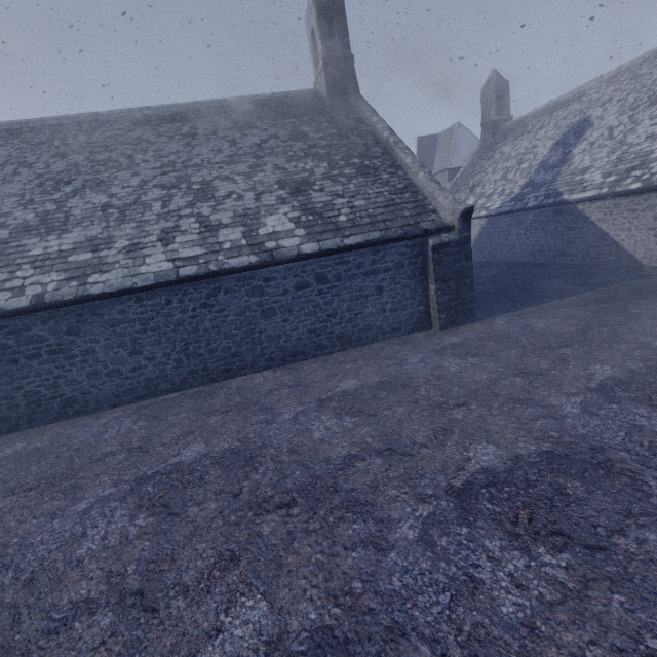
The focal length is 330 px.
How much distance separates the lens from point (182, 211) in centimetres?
918

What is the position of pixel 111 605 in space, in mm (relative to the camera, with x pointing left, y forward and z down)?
(2176, 3293, 2773)

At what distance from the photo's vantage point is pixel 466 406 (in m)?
5.58

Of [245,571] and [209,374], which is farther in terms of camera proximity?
[209,374]

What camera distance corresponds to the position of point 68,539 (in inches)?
168

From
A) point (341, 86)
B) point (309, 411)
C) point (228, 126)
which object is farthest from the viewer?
point (341, 86)

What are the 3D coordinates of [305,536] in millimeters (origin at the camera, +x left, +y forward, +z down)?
(257, 3660, 2316)

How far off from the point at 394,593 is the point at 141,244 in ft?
29.4

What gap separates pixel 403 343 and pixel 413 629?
22.7 feet

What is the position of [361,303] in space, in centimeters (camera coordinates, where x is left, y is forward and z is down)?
(-94, 923, -71)

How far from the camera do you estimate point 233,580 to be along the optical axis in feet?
10.9

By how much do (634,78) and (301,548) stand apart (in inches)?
962

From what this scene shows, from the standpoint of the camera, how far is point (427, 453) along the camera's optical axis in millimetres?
4613

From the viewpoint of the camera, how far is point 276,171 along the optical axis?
10.3 meters

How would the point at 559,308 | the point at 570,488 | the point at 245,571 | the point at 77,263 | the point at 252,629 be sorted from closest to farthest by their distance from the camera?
the point at 252,629 < the point at 245,571 < the point at 570,488 < the point at 77,263 < the point at 559,308

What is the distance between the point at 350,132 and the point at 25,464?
12.9 m

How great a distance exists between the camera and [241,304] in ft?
27.9

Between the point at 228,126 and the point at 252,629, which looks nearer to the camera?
the point at 252,629

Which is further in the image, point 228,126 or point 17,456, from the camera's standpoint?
point 228,126

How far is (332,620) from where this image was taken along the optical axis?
9.20ft

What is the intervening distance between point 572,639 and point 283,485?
3.20 meters

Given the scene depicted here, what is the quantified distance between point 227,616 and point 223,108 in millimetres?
14986

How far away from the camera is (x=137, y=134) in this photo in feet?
37.6
